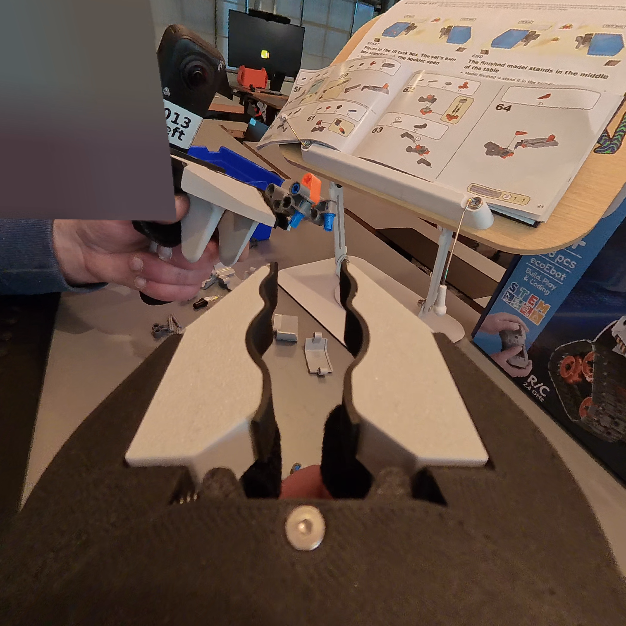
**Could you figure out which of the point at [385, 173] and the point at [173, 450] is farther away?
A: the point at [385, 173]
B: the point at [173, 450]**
A

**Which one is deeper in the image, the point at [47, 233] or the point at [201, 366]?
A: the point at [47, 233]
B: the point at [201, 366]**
A

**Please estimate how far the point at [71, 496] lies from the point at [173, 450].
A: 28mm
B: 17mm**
B

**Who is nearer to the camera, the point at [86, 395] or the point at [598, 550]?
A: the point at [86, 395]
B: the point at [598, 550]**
B

